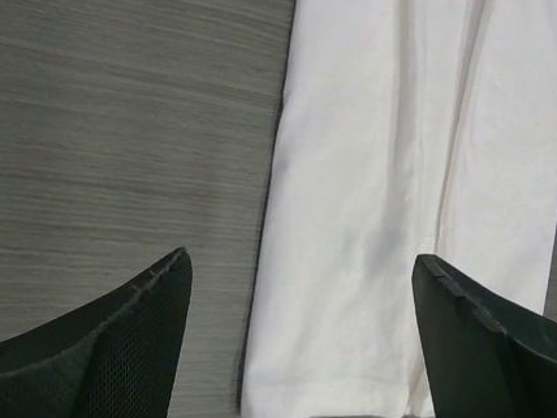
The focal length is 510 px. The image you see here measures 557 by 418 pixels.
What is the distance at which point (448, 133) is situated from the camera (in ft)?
1.23

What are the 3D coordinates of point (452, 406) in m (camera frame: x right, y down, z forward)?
(0.038, 0.043, 0.109)

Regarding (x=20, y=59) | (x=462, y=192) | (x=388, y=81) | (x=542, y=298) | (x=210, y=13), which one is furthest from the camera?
(x=542, y=298)

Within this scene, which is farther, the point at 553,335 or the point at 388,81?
the point at 388,81

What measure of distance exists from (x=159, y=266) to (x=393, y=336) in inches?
10.87

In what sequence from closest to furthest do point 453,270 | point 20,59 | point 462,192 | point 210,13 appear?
point 453,270 < point 20,59 < point 210,13 < point 462,192

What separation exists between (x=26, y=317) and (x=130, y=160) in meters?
0.10

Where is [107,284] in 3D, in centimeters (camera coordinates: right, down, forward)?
(-9.9, 4.4, 30.7)

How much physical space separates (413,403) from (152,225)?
23.3cm

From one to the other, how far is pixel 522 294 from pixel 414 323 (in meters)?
0.11

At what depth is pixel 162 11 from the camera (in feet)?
1.00

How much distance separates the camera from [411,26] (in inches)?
14.05

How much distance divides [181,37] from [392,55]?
0.478ft

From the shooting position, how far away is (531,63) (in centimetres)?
39.5

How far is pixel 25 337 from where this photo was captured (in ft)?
0.29

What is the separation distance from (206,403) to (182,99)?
191mm

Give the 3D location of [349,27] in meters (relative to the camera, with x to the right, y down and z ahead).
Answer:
(0.048, -0.123, 0.341)

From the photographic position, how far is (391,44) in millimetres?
352

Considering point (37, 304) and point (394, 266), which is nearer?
point (37, 304)

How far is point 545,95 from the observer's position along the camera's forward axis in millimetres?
403

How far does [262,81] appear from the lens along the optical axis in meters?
0.33

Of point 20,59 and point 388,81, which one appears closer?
point 20,59

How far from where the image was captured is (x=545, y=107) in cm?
40.3
